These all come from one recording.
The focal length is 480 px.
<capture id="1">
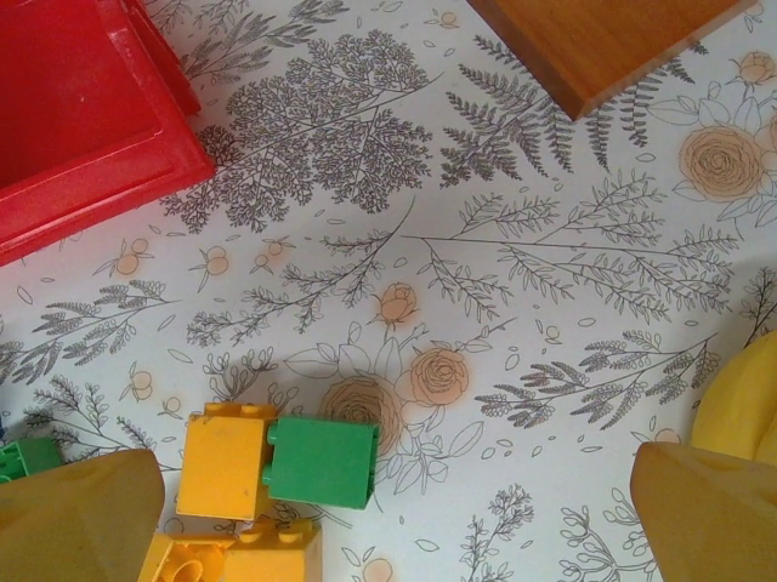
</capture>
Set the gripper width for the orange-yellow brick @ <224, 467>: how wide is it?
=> around 33 mm
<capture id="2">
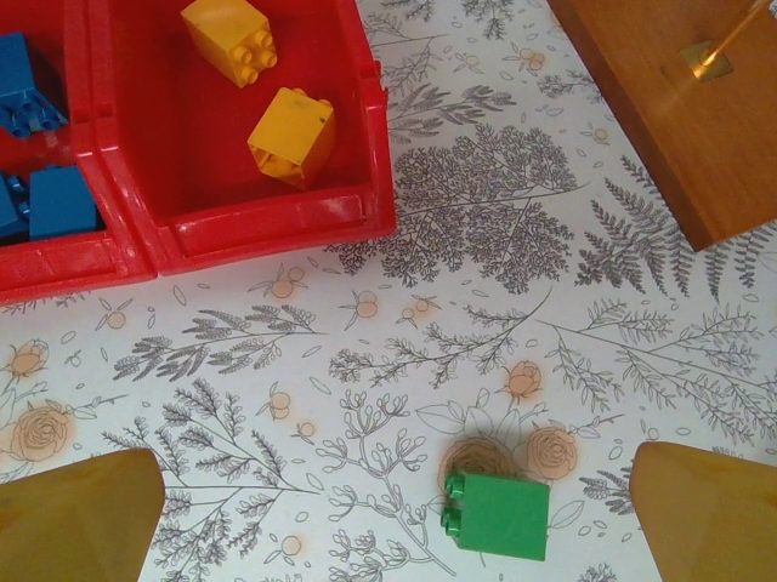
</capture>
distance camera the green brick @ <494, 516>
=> around 207 mm
